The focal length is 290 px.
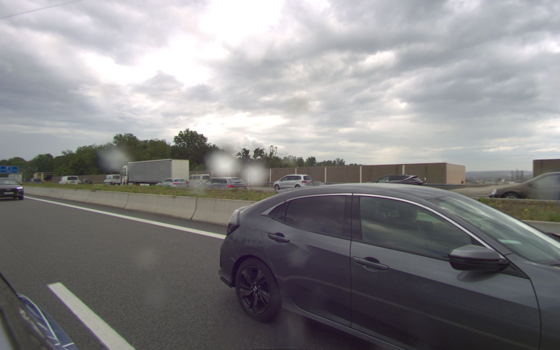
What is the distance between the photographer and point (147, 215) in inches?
478

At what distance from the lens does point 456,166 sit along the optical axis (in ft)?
94.4

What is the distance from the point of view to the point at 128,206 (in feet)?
46.3

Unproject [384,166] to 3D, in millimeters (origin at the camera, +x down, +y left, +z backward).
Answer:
(-807, -12506, -33502)

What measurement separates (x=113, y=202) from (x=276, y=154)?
40.6 m

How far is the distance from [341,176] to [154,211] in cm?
2823

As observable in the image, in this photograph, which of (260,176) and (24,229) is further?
(260,176)

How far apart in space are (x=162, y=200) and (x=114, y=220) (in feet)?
6.21

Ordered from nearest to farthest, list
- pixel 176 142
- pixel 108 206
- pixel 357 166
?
pixel 108 206 < pixel 357 166 < pixel 176 142

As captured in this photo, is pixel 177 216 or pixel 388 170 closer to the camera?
pixel 177 216

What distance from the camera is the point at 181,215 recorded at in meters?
10.9

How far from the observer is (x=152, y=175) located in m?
41.2

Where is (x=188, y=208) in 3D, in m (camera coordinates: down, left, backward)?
(1.24, 3.24, -10.81)

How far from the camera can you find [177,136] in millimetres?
69786

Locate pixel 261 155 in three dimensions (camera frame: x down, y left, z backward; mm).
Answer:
(-3514, 2702, -55862)

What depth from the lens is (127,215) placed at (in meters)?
12.2

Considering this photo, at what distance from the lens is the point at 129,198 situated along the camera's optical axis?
1438 centimetres

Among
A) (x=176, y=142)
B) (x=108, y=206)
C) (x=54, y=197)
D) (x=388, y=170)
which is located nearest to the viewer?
(x=108, y=206)

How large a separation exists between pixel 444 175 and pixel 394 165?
16.8 ft

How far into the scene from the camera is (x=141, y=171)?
43.7 metres

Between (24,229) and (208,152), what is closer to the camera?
(24,229)

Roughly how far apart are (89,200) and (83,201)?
0.96 meters

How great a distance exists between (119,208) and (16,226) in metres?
5.22
